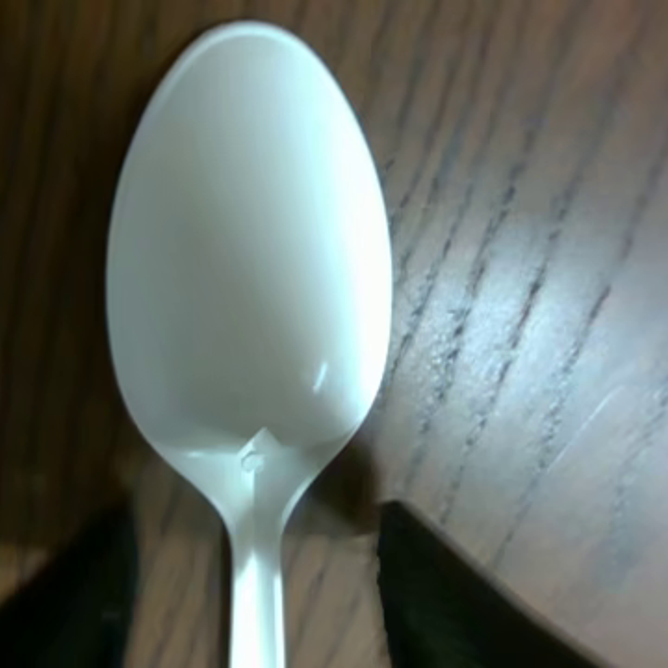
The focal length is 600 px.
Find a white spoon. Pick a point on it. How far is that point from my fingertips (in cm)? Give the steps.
Where the fingertips would meet: at (245, 552), depth: about 9.5 cm
White spoon: at (249, 260), depth: about 7.4 cm
Ahead = object depth - fingertip depth = 7.4 - 9.5 = -2.1 cm
Right of the fingertips: about 0.1 cm
Down from the fingertips: about -4.4 cm
Straight-line distance = sqrt(ahead^2 + right^2 + down^2) = sqrt((-2.1)^2 + 0.1^2 + (-4.4)^2) = 4.9 cm
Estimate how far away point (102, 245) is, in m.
0.076
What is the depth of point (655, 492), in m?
0.102
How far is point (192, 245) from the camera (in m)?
0.073
